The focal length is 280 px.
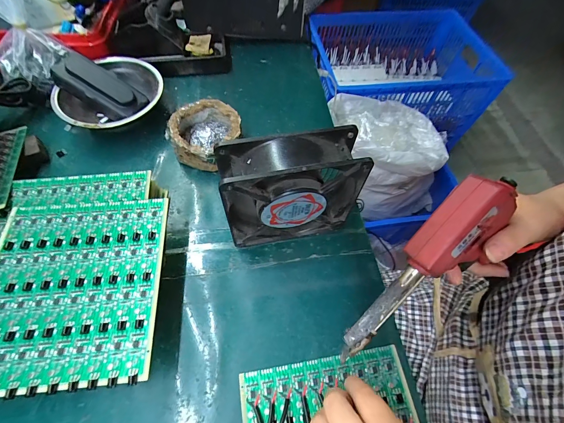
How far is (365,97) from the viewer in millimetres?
992

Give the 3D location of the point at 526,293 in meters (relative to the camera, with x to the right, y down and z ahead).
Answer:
(0.193, 0.065, 0.221)

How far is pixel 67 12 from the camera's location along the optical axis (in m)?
0.382

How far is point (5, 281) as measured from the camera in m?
0.230

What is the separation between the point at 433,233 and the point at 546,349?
0.344 ft

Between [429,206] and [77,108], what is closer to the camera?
[77,108]

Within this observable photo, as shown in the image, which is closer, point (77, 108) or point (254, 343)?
point (254, 343)

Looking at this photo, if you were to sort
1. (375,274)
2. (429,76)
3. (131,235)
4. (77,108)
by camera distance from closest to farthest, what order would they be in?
(131,235) < (375,274) < (77,108) < (429,76)

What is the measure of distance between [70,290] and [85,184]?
0.110 metres

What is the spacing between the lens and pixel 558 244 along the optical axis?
0.708ft

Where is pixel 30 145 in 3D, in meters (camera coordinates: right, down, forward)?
(-0.292, -0.077, 0.326)

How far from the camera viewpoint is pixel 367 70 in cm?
134.0

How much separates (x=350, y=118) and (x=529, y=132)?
1.365 m

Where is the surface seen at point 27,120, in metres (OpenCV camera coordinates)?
(-0.322, -0.116, 0.354)

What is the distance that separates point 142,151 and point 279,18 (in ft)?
0.959

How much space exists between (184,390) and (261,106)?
349mm

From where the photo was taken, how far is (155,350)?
24.7 cm

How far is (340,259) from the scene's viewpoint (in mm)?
299

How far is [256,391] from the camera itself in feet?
0.778

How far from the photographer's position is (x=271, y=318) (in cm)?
26.8

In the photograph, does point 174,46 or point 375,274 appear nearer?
point 375,274

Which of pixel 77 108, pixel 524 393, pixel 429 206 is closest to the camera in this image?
pixel 524 393

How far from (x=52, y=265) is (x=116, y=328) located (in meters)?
0.083
